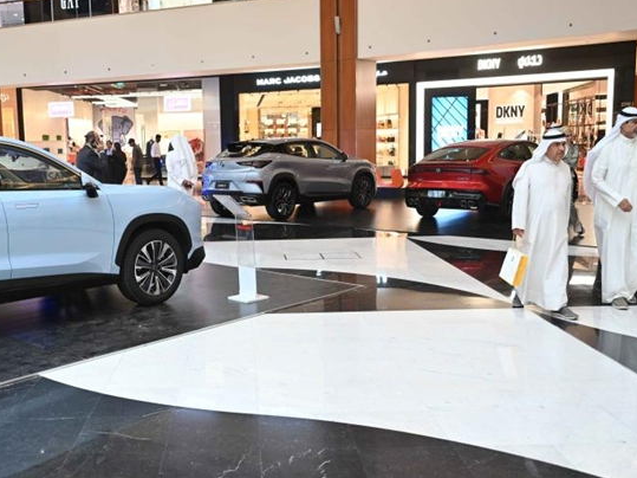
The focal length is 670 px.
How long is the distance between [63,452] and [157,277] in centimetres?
305

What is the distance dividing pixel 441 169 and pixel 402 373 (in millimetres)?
8094

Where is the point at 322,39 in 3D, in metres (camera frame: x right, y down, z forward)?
(0.08, -5.24, 17.50)

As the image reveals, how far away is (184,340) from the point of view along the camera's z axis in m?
5.31

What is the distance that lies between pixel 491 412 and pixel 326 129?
14.6m

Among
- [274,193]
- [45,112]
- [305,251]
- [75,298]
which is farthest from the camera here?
[45,112]

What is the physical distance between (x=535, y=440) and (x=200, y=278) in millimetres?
4892

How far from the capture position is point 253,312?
614 centimetres

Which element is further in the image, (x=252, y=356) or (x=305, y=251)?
(x=305, y=251)

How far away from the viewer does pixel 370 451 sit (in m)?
3.46

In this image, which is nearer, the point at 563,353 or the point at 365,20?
the point at 563,353

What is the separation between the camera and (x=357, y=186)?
14.9 meters

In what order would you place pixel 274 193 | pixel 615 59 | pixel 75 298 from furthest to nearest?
pixel 615 59
pixel 274 193
pixel 75 298

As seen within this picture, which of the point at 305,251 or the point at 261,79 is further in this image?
the point at 261,79

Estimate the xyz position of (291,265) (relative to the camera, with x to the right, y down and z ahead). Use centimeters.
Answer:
(-35, 34, 851)

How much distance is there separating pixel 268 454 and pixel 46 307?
3.91 m

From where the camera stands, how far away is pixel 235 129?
2326 centimetres

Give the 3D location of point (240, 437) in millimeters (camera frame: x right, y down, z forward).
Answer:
(-425, 1074, 3600)

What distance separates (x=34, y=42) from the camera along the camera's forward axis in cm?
2052

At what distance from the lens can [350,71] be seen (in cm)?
1736

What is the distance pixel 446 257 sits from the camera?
9099 mm

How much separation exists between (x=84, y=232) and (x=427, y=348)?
303 centimetres

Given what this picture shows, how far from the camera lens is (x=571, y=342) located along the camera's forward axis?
5.35 metres
